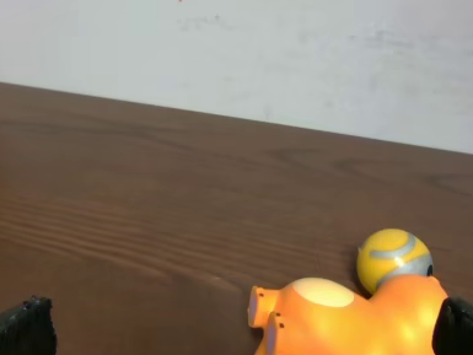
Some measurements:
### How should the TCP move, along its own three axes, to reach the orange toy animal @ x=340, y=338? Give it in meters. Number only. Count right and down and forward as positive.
[0.057, 0.104, 0.088]

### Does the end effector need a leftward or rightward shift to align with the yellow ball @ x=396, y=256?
right

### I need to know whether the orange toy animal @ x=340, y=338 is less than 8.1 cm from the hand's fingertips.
No

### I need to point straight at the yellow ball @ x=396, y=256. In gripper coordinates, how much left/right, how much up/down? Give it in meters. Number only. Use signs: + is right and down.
[0.119, 0.112]

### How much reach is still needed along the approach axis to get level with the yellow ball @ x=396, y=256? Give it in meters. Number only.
0.173

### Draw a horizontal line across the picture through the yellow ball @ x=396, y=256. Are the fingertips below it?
Yes

